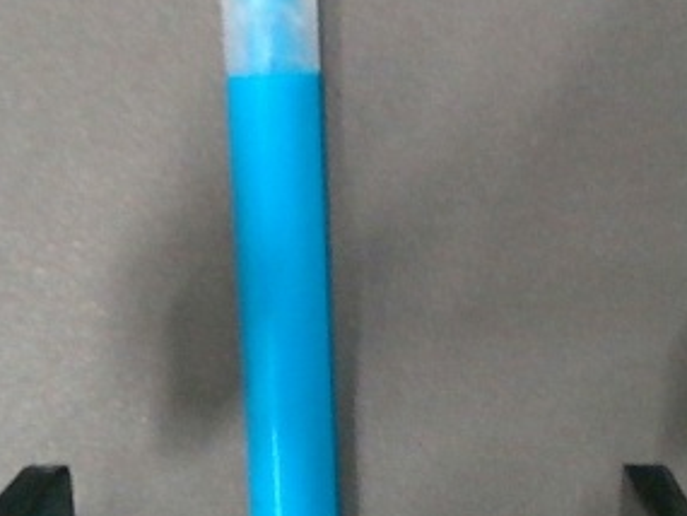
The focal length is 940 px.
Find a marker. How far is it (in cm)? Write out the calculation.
Pixel: (280, 288)
Endpoints: (234, 236), (328, 231)
Span in the image = √((328 - 234)² + (236 - 231)²) = 94 px
Actual span ≈ 1.5 cm
Distance = focal length × actual span / span in the image = 940 × 1.5 / 94 = 15.0 cm
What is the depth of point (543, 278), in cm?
16.1
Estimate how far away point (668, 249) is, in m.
0.159
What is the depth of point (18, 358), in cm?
16.6
